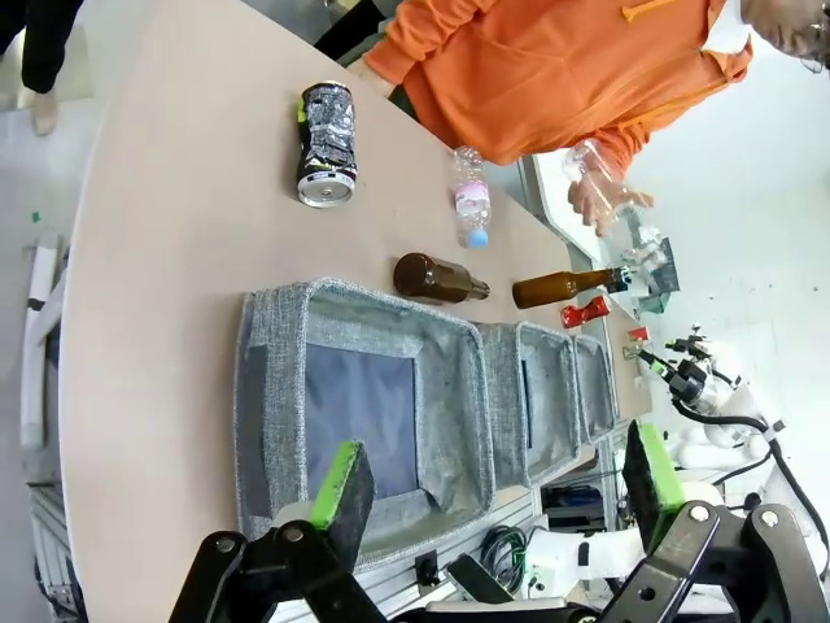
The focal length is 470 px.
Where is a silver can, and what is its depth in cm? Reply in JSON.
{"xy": [326, 144], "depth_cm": 44.4}
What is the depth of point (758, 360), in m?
2.766
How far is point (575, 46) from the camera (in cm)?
63.2
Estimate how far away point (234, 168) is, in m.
0.395
